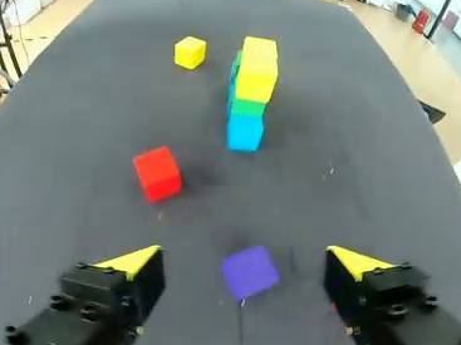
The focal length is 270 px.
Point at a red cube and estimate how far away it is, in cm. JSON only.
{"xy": [158, 172], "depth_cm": 20.2}
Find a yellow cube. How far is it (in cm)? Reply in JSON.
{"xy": [191, 49], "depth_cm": 32.0}
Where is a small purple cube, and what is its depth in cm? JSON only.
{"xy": [250, 272], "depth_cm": 16.7}
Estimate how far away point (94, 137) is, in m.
0.242
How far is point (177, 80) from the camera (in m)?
0.318
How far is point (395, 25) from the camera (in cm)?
315.3
